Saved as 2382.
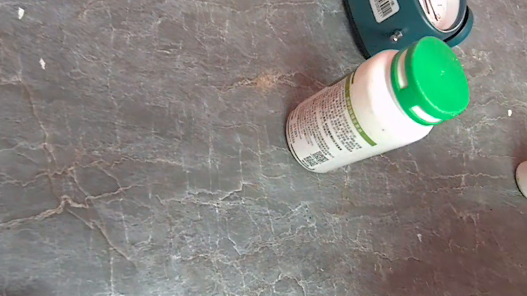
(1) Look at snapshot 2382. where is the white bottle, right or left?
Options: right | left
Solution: right
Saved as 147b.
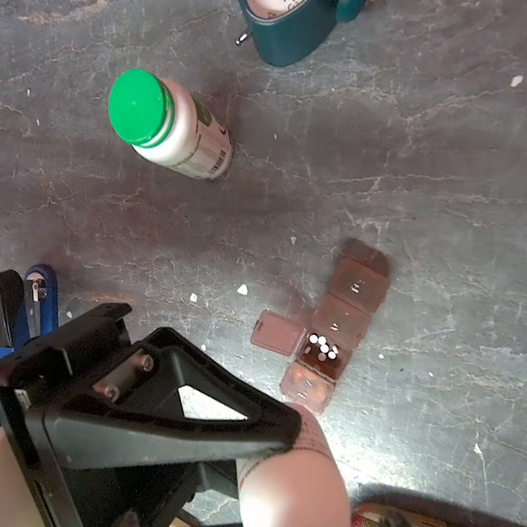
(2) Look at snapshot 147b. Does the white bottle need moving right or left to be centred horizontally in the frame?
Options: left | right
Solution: right
